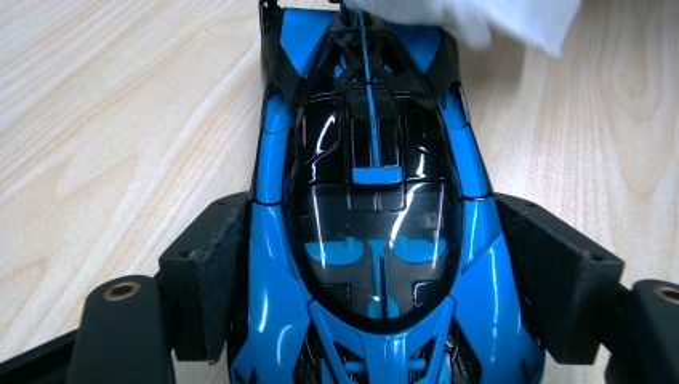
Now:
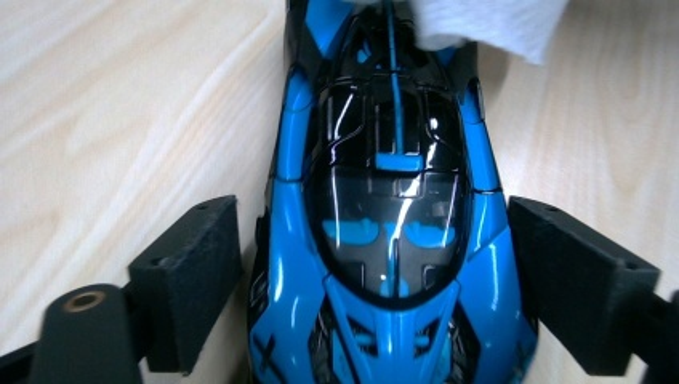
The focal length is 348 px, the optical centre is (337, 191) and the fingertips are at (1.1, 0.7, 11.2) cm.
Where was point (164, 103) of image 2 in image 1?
[152, 139]
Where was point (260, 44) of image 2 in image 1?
[246, 73]
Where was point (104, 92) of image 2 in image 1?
[95, 132]
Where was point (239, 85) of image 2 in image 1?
[225, 116]
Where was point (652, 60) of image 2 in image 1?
[659, 53]
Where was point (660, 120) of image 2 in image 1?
[675, 115]
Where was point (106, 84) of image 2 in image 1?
[96, 124]
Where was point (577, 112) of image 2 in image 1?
[580, 115]
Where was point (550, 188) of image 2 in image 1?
[555, 197]
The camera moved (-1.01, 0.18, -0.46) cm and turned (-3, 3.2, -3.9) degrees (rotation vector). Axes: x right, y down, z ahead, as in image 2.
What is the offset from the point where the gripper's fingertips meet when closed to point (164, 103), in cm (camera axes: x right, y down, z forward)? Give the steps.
In image 1: (152, 139)
Lens distortion: small
Without the rotation = (152, 139) rotated by (3, -3.2, 3.9) degrees = (129, 104)
Disparity in x = 129 − 164 = -35 px
Pixels from centre = 129 − 337 = -208 px
Depth = (focal length × move right − pixels from centre × move ahead) ÷ disparity = (348 × (-1.01) − (-208) × (-0.46)) ÷ (-35) = (-351.48 − 95.68) ÷ (-35) = -447.16 ÷ (-35) = 12.8 cm
Right of the camera = (x − centre x) × depth ÷ focal length = (164 − 337) × 12.8 ÷ 348 = -6.4 cm
Down from the camera = (y − centre y) × depth ÷ focal length = (103 − 191) × 12.8 ÷ 348 = -3.2 cm
From the fingertips = (right, down, depth) − fingertips = (-6.4, -3.2, 12.8) − (1.1, 0.7, 11.2) = (-7.5, -3.9, 1.6) cm
Would the fingertips close on that exact spot? no
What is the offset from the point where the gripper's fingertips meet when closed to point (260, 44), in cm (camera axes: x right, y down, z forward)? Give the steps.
In image 1: (246, 73)
Lens distortion: small
Without the rotation = (246, 73) rotated by (3, -3.2, 3.9) degrees = (232, 43)
Disparity in x = 232 − 260 = -28 px
Pixels from centre = 232 − 337 = -105 px
Depth = (focal length × move right − pixels from centre × move ahead) ÷ disparity = (348 × (-1.01) − (-105) × (-0.46)) ÷ (-28) = (-351.48 − 48.3) ÷ (-28) = -399.78 ÷ (-28) = 14.3 cm
Right of the camera = (x − centre x) × depth ÷ focal length = (260 − 337) × 14.3 ÷ 348 = -3.2 cm
Down from the camera = (y − centre y) × depth ÷ focal length = (44 − 191) × 14.3 ÷ 348 = -6.0 cm
From the fingertips = (right, down, depth) − fingertips = (-3.2, -6.0, 14.3) − (1.1, 0.7, 11.2) = (-4.3, -6.7, 3.1) cm
Would the fingertips close on that exact spot? no
